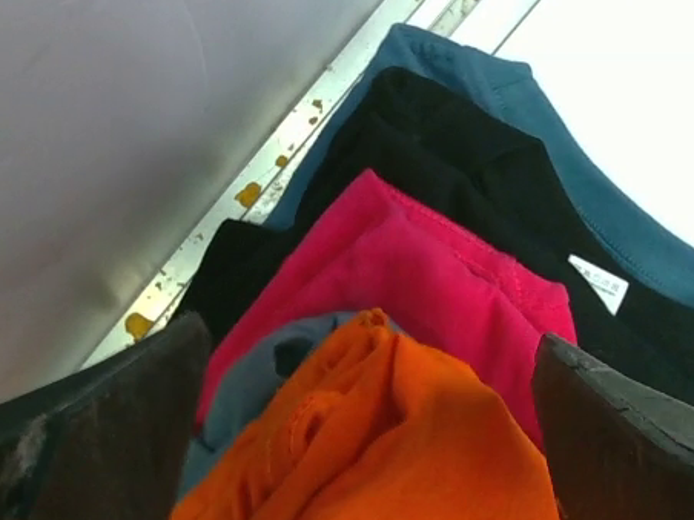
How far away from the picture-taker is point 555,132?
23.3cm

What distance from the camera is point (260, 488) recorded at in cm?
14.0

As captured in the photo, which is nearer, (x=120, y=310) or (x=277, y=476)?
(x=277, y=476)

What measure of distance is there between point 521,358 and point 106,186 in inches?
5.46

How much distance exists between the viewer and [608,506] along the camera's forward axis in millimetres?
97

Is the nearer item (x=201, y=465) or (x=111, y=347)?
(x=201, y=465)

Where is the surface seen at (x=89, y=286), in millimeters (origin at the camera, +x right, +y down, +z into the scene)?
(-101, 10, 242)

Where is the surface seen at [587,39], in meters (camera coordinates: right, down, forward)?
(0.101, -0.093, 0.247)

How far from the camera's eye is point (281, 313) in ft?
0.621

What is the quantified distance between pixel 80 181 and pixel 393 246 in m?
0.090

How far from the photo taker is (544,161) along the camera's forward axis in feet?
0.746

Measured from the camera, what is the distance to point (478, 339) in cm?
19.4

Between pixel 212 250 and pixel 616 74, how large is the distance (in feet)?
0.630

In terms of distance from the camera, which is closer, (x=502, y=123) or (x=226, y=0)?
(x=226, y=0)

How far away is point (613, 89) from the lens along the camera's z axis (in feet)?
0.812

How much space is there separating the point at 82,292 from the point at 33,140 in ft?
0.385

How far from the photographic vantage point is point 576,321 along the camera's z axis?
0.211 m

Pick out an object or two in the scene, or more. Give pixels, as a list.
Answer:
- orange shirt [396,510]
- metal rail [350,80]
